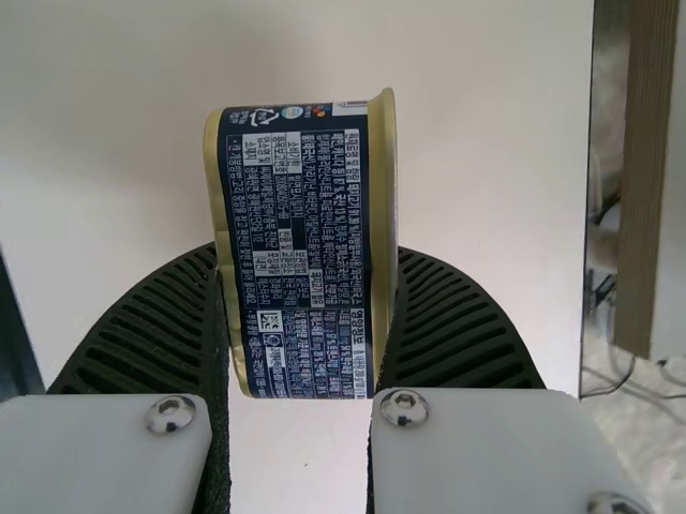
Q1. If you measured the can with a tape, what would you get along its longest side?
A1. It's about 77mm long.

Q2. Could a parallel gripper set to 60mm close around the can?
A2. Yes.

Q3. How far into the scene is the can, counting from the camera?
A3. Depth: 99mm.

